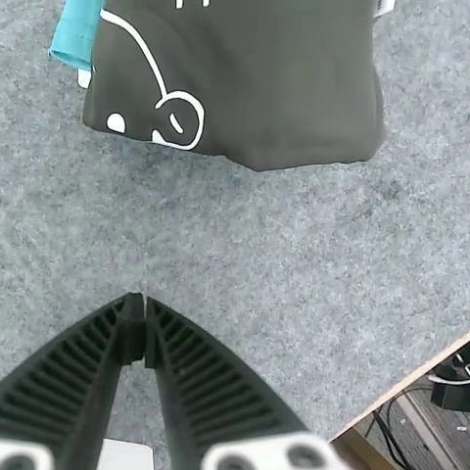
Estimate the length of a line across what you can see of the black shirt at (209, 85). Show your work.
Real span ≈ 13.9 cm
Endpoints: (89, 85), (378, 85)
Span in pixels = 378 - 89 = 289 px
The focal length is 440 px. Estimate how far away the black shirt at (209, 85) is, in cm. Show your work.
Depth = focal length × real span / span in pixels = 440 × 13.9 / 289 = 21.2 cm
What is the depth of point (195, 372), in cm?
10.0
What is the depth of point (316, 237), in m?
0.272
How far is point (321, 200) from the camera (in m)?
0.271
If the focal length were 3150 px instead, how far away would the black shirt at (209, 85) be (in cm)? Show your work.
Depth = focal length × real span / span in pixels = 3150 × 13.9 / 289 = 151.5 cm
